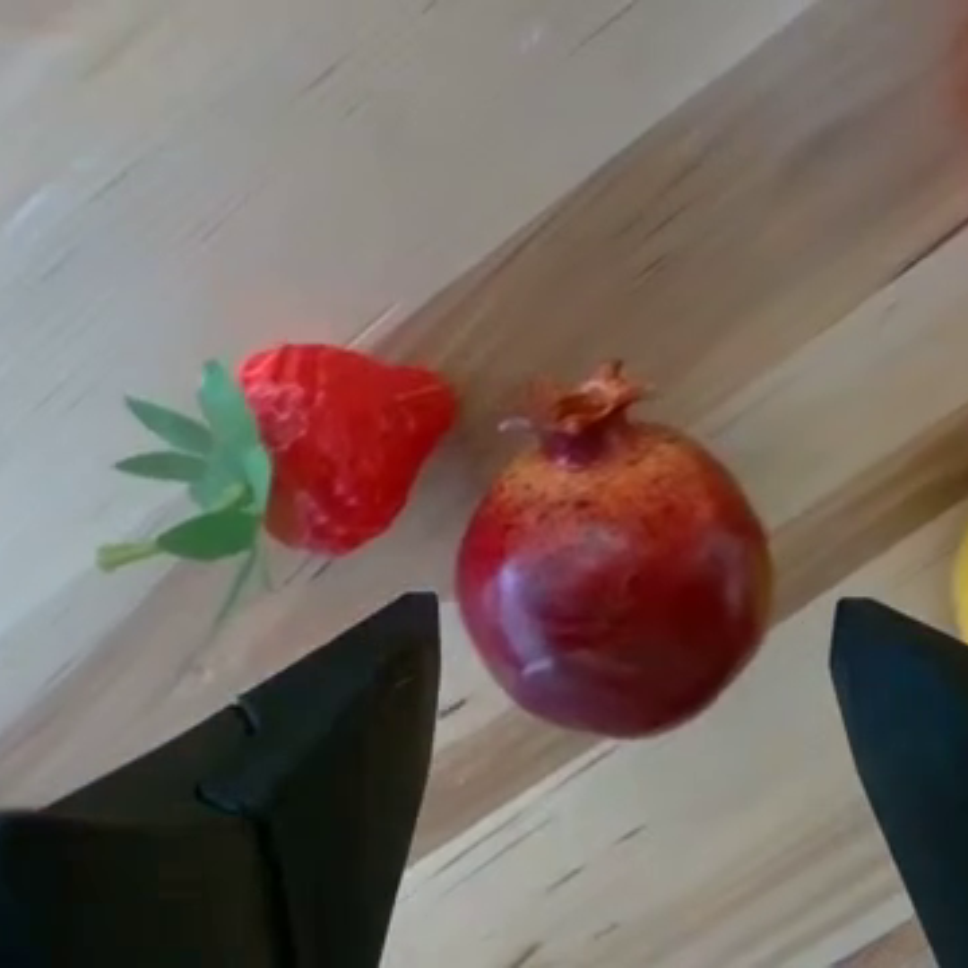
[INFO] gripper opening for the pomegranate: 44 millimetres
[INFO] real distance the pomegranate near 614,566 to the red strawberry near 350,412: 43 millimetres
